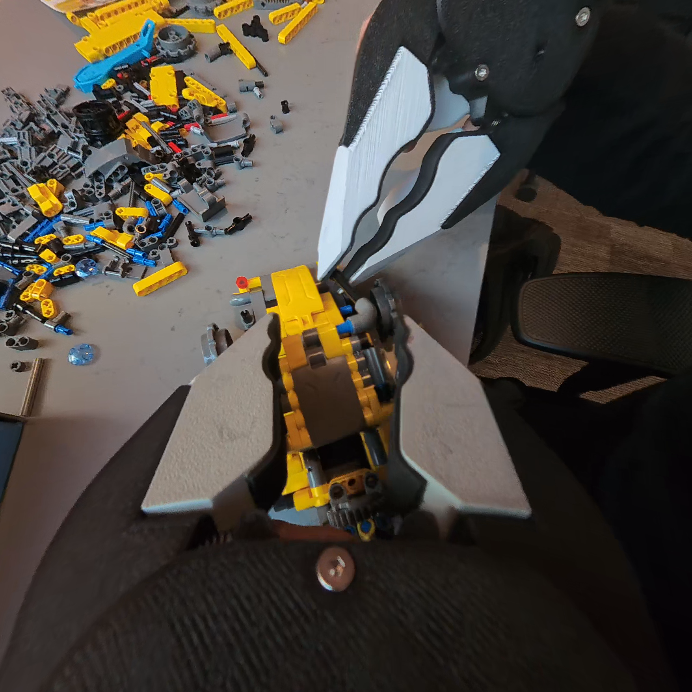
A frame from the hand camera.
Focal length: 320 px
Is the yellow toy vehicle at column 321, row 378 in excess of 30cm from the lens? no
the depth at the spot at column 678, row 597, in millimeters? Depth: 158mm.
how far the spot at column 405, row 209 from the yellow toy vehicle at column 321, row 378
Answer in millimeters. It comes to 92mm.
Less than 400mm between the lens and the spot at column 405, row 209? yes
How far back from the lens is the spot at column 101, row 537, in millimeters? Depth: 56mm.
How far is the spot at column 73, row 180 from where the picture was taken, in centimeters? Approximately 26.9cm.
